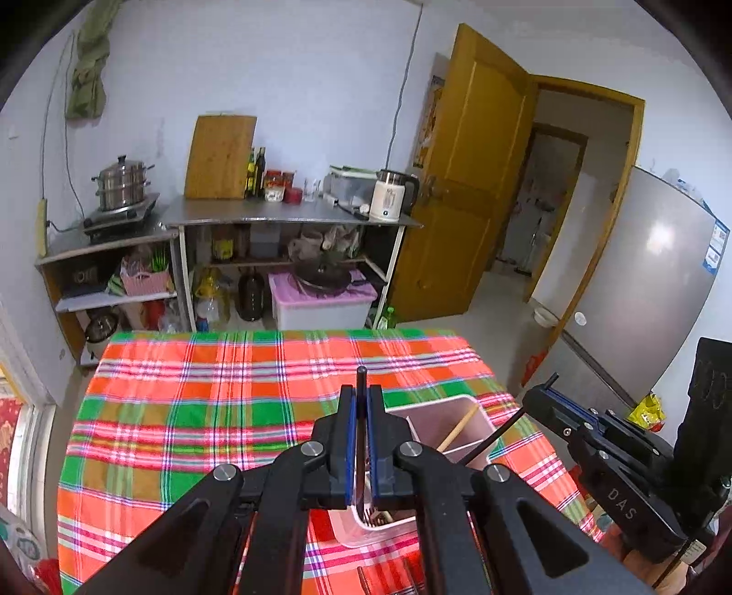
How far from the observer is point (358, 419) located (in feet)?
0.366

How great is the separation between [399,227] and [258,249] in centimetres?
73.9

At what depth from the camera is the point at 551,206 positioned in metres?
2.977

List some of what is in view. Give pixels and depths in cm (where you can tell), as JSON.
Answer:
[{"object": "table stand steel shelves", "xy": [293, 220], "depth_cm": 106.9}, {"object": "plaid tablecloth", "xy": [206, 411], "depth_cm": 33.1}, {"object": "pink plastic utensil bin", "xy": [450, 413], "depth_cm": 27.6}, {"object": "grey fridge", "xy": [649, 283]}, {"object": "wooden door", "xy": [461, 183], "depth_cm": 142.4}, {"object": "black chopstick", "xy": [361, 380]}]

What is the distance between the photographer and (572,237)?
2.148 metres

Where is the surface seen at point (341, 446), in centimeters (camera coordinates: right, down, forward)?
(-0.7, 3.9, 8.2)

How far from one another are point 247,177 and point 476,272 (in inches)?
66.19

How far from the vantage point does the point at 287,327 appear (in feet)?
4.515

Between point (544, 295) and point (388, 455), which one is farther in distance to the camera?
point (544, 295)

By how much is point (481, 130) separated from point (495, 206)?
56.4 centimetres

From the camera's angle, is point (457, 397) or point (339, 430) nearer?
point (339, 430)

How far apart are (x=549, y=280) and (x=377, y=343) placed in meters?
2.787

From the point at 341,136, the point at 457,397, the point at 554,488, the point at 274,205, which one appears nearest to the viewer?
the point at 457,397

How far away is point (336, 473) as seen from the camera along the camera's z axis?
7.4 cm

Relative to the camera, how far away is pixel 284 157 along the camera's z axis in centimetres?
127.6

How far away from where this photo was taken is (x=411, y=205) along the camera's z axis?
128.5 centimetres

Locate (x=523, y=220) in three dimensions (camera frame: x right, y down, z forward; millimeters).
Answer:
(2172, -1349, 3190)

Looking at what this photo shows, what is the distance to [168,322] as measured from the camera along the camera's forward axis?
45.47 inches
